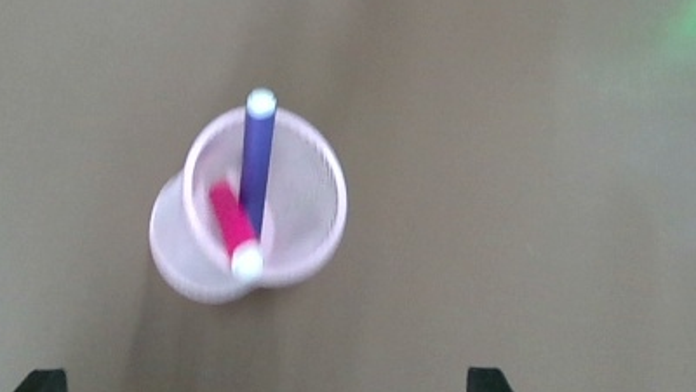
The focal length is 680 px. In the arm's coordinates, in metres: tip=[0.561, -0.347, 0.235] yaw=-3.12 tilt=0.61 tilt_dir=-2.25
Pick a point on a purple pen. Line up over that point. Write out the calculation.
Purple pen: pixel (256, 159)
Where the gripper would land: (117, 385)
Gap right in the picture ≈ 0.044 m
Gap up in the picture ≈ 0.105 m
Picture right, in the arm's axes = (cos(yaw), sin(yaw)) = (cos(-3.12), sin(-3.12)) = (-1.000, -0.022)
Picture up, in the arm's axes = (-sin(yaw), cos(yaw)) = (0.022, -1.000)
Move = gap right × picture right + gap up × picture up = 0.044 × (-1.000, -0.022) + 0.105 × (0.022, -1.000) = (-0.042, -0.106) m
Goal = tip + move = (0.561, -0.347) + (-0.042, -0.106) = (0.519, -0.453) m
Length of the move = √((-0.042)² + (-0.106)²) = 0.114 m
Lined up already (within 0.02 m)? 0.114 ≥ 0.02, so no
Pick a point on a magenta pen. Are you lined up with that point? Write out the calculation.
Magenta pen: pixel (226, 220)
Where the gripper would land: (117, 385)
Gap right in the picture ≈ 0.040 m
Gap up in the picture ≈ 0.080 m
Picture right, in the arm's axes = (cos(yaw), sin(yaw)) = (cos(-3.12), sin(-3.12)) = (-1.000, -0.022)
Picture up, in the arm's axes = (-sin(yaw), cos(yaw)) = (0.022, -1.000)
Move = gap right × picture right + gap up × picture up = 0.040 × (-1.000, -0.022) + 0.080 × (0.022, -1.000) = (-0.038, -0.081) m
Goal = tip + move = (0.561, -0.347) + (-0.038, -0.081) = (0.523, -0.428) m
Length of the move = √((-0.038)² + (-0.081)²) = 0.089 m
Lined up (within 0.02 m)? 0.089 ≥ 0.02, so no
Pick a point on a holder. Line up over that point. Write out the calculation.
Holder: pixel (310, 225)
Where the gripper would land: (117, 385)
Gap right in the picture ≈ 0.095 m
Gap up in the picture ≈ 0.086 m
Picture right, in the arm's axes = (cos(yaw), sin(yaw)) = (cos(-3.12), sin(-3.12)) = (-1.000, -0.022)
Picture up, in the arm's axes = (-sin(yaw), cos(yaw)) = (0.022, -1.000)
Move = gap right × picture right + gap up × picture up = 0.095 × (-1.000, -0.022) + 0.086 × (0.022, -1.000) = (-0.093, -0.088) m
Goal = tip + move = (0.561, -0.347) + (-0.093, -0.088) = (0.468, -0.435) m
Length of the move = √((-0.093)² + (-0.088)²) = 0.128 m
Lined up already (within 0.02 m)? 0.128 ≥ 0.02, so no
